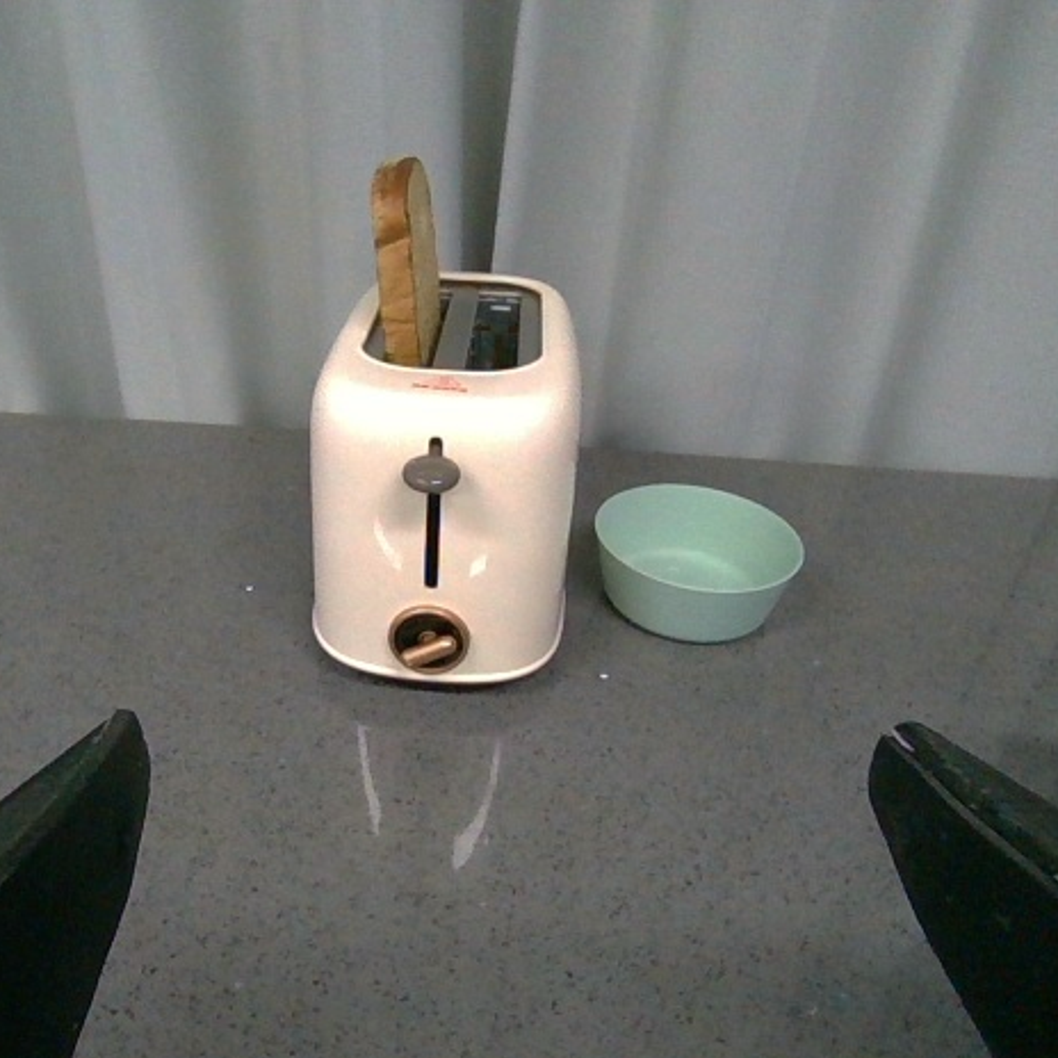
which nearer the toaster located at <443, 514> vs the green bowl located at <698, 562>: The toaster.
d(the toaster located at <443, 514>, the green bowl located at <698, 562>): 10in.
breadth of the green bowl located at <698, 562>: 4in.
